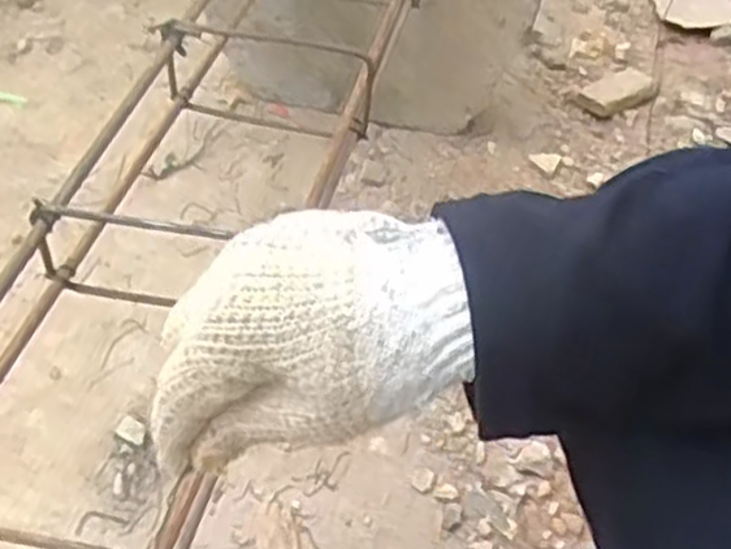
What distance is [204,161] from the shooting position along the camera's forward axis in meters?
0.925

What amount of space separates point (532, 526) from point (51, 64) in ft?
2.480

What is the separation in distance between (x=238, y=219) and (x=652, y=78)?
49.3cm

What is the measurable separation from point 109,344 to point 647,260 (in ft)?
1.893

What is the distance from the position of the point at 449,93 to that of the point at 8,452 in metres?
0.522

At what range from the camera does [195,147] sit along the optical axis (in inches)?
36.81

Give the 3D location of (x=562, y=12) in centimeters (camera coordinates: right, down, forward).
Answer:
(24.8, -33.0, 112.2)

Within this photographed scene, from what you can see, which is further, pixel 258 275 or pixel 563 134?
pixel 563 134

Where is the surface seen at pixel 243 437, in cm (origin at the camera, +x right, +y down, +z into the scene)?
(-4.4, 5.9, 32.6)

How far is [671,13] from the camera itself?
109.1cm

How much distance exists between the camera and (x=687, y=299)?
0.283m

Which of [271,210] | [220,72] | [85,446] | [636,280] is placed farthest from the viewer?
[220,72]

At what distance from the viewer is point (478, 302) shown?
0.285m

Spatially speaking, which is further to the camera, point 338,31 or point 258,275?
point 338,31

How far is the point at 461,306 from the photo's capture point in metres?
0.285

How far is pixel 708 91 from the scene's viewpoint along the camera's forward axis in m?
1.003

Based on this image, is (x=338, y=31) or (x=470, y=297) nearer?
(x=470, y=297)

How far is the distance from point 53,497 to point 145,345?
146mm

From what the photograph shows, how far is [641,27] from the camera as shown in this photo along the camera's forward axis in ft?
3.576

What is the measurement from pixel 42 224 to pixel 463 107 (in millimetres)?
527

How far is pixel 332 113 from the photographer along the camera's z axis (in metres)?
0.979

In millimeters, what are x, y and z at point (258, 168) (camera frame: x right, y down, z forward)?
(-108, -108, 916)

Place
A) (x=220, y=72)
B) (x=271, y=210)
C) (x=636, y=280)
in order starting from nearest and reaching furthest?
(x=636, y=280), (x=271, y=210), (x=220, y=72)
